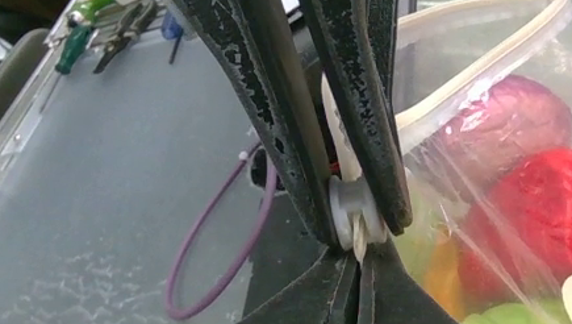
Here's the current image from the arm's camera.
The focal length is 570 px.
camera to the point at (289,186) distance pls
Round it. Write numbers in words. Answer: eleven centimetres
Is the point at (82,175) nearer the camera than the point at (368,314) is? Return a boolean. Answer: false
Give the depth of the point at (147,158) relative to the camera. Round it. Write numbers in words. Answer: sixty-four centimetres
So how far away from us is the point at (112,162) in this picture? Round it. Write numbers in words. Answer: sixty-seven centimetres
Camera distance of the point at (44,157)? Round it. Write numbers in words. Answer: seventy-four centimetres
Please tell me the depth of the point at (49,73) as seen from the camera. Round it. Write numbers in words. Answer: ninety centimetres
Estimate, in the real 3D scene, the distance from the point at (147,158) to the point at (49,73). Round it. Write numbers in words. Answer: thirty-four centimetres
